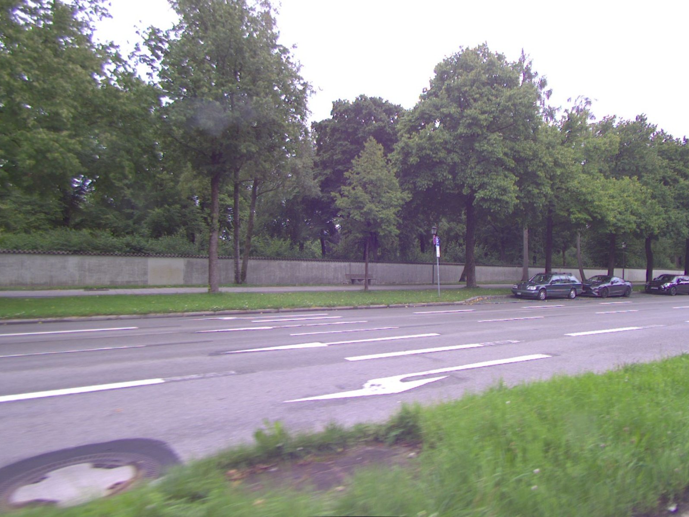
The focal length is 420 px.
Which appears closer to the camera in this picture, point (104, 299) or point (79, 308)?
point (79, 308)

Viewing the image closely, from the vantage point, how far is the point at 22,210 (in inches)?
1410

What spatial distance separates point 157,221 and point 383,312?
28.9 metres

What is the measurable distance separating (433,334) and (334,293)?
34.0ft

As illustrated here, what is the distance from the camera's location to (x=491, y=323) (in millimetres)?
10820

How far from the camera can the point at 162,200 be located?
1533 inches

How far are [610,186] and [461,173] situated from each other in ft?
38.1

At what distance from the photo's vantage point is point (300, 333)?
9.19m

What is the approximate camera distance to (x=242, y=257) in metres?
27.0

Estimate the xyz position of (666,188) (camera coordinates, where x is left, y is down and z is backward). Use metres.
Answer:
(-24.52, -5.15, -31.27)

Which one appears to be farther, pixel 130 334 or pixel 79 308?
pixel 79 308

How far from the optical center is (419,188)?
78.5 ft

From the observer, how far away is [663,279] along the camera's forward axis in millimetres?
30127

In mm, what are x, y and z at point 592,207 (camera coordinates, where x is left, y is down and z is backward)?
(-14612, -2916, -24412)

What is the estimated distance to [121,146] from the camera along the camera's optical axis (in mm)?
16994

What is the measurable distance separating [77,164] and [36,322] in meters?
5.15

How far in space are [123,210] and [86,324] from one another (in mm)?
38024

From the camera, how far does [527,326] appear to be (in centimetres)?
1026

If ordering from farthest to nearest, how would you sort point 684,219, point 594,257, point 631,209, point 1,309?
point 594,257
point 684,219
point 631,209
point 1,309

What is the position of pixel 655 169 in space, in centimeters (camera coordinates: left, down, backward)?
(-2419, -668, -3203)

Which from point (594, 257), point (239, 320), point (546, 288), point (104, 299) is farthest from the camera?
point (594, 257)

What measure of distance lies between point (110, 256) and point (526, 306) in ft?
76.2

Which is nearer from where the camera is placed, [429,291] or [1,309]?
[1,309]
